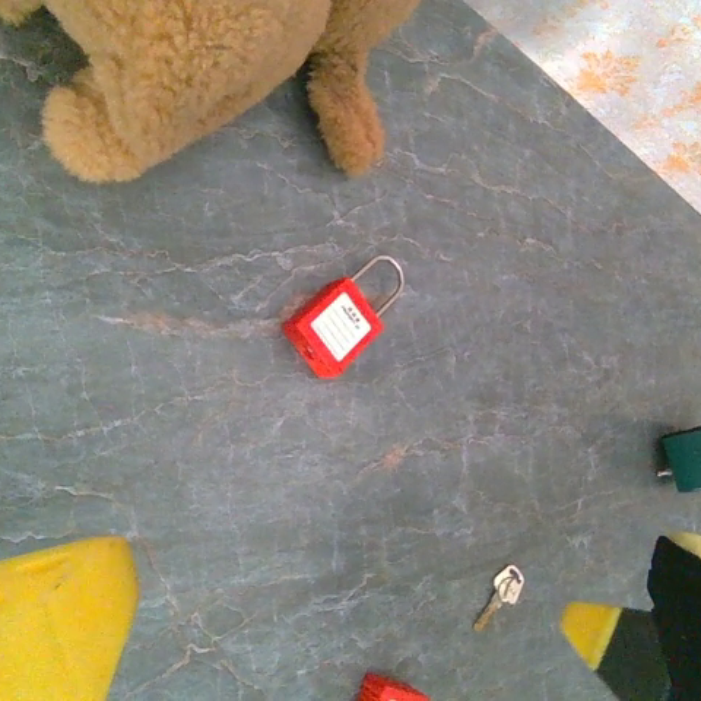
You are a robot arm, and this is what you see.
(1) For the gripper to distance itself from the brown teddy bear, does it need to move left or right?
Options: right | left
Solution: right
(2) Would the thin metal key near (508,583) come within reach after the fingertips travel 600 mm straight toward it?
Options: Yes | No
Solution: Yes
(3) Horizontally, is the gripper on the left of the red padlock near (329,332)?
Options: No | Yes
Solution: No
(4) With respect to the camera, is the brown teddy bear moved farther or closer when it's brought to the red padlock?
Options: closer | farther
Solution: farther
(5) To get to the red padlock, what vertical direction in the photo does the brown teddy bear need to move in?
Options: down | up
Solution: down
